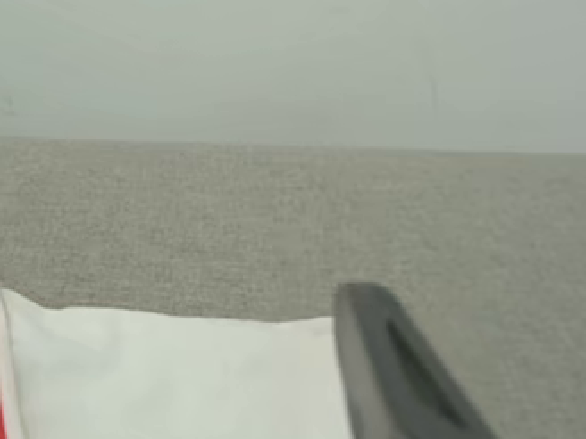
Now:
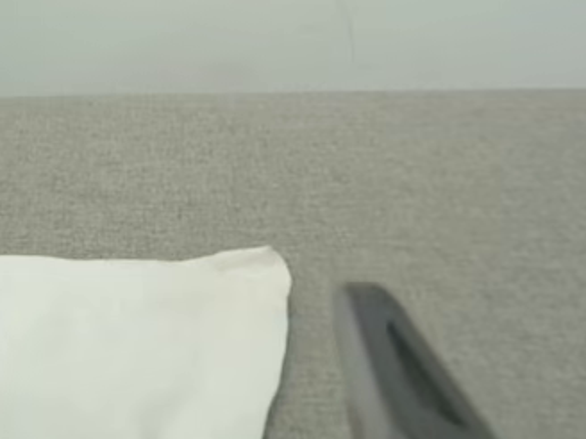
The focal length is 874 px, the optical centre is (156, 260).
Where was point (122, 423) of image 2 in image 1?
out of view
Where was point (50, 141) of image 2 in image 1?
[149, 192]
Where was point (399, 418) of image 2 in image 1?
on the gripper
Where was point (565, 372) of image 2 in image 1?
out of view
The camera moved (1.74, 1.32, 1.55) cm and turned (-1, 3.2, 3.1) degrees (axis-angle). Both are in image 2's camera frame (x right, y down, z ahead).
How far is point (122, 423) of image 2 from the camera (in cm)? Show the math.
In image 1: out of view, so can't triangulate
Depth by eye ≈ 21.0 cm
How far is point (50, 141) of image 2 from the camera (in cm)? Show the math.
In image 1: (149, 192)
Lens distortion: small
With the camera's turn undone = (149, 192) rotated by (1, -3.2, -3.1) degrees = (96, 178)
Shift in x = 96 - 50 = 46 px
Pixels from centre = 96 - 156 = -60 px
Depth = (focal length × move right - pixels from centre × move ahead) / shift = (874 × 1.74 - (-60) × 1.55) / 46 = (1520.76 - (-93)) / 46 = 1613.76 / 46 = 35.1 cm
